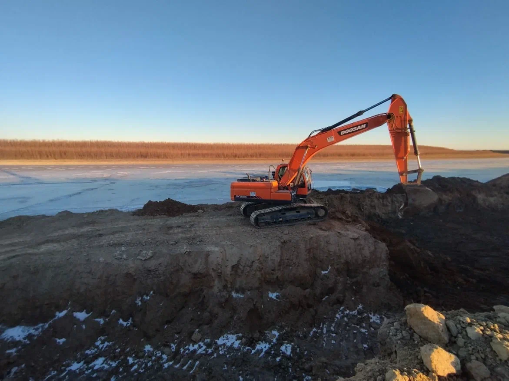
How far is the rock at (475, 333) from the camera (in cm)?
316.2
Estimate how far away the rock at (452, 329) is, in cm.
330.3
